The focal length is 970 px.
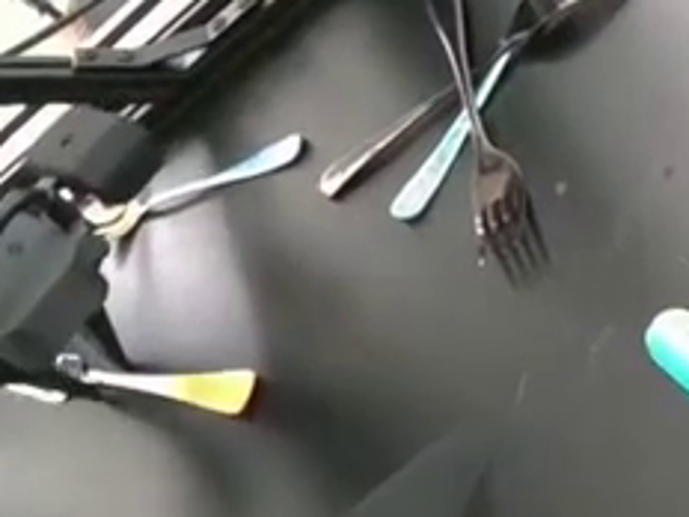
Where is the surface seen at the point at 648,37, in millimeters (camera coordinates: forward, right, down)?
(377, 122, -89)

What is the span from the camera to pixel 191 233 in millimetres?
537

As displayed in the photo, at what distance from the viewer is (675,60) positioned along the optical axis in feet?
1.19

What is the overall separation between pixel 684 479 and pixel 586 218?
0.372 ft

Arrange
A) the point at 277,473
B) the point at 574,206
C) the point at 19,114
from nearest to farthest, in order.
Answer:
the point at 574,206
the point at 277,473
the point at 19,114

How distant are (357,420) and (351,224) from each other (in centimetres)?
10.2

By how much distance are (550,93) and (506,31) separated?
5.2cm

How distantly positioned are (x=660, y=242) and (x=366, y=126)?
0.19 meters

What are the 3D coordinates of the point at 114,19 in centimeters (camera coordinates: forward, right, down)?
(68.4, -14.7, -15.8)

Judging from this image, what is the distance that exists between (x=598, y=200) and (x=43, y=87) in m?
0.35

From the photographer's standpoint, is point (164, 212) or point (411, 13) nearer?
point (411, 13)

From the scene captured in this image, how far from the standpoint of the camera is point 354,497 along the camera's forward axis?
366 millimetres

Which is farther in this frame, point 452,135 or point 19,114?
point 19,114

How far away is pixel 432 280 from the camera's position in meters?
0.39

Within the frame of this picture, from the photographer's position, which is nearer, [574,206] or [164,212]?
[574,206]

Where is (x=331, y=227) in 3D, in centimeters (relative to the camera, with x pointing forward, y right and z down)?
(45.8, -0.4, -1.4)

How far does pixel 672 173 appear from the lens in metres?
0.34

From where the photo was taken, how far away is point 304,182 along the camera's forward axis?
490 millimetres

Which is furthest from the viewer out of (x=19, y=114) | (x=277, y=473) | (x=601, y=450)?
(x=19, y=114)

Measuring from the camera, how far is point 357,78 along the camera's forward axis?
501 mm

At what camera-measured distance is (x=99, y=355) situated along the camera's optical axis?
0.53 m

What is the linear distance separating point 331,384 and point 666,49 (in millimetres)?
192

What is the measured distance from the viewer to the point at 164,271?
1.762ft
